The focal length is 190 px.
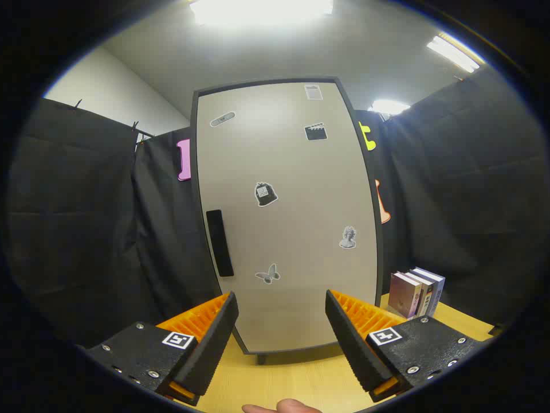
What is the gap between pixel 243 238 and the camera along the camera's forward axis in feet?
1.04

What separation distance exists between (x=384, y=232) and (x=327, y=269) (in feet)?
2.61

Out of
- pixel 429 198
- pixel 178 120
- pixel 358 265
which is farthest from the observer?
pixel 178 120

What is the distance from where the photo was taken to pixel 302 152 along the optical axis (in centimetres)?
32.1

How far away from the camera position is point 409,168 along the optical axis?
0.89m

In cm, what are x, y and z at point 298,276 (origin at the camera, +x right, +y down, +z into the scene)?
(4.2, 14.4, 31.6)

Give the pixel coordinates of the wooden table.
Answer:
(284,378)

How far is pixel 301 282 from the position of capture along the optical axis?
1.038 feet

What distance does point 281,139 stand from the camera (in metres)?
0.32

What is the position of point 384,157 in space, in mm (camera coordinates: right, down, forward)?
(673, -357, 986)

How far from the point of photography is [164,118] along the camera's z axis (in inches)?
66.04

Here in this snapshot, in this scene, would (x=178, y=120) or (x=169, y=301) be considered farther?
(x=178, y=120)

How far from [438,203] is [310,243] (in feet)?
3.08

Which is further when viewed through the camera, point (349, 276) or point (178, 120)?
point (178, 120)

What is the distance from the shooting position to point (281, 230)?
0.32 metres

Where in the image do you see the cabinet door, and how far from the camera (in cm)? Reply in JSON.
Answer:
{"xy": [289, 229], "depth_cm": 31.7}

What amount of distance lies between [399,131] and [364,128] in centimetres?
23.9

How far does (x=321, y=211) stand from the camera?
1.041ft

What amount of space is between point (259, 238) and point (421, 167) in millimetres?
1051
